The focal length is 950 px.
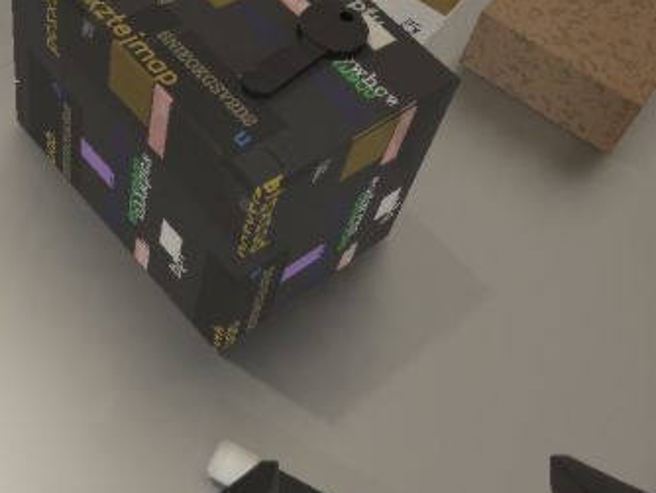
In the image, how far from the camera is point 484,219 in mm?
320

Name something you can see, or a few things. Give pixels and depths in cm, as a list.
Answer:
- key (317, 44): 23.7 cm
- box (175, 110): 22.0 cm

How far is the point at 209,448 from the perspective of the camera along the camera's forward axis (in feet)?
0.832

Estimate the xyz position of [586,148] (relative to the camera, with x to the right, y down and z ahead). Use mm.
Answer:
(96, -37, 351)

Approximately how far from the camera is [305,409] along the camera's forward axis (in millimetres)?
266

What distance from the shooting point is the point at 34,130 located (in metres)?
0.292

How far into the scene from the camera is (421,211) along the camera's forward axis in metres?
0.315

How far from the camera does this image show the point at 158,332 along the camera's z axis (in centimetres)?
26.9

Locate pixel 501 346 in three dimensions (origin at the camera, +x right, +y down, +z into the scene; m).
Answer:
(0.053, 0.030, 0.292)

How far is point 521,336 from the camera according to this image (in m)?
0.296

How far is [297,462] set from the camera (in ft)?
0.843
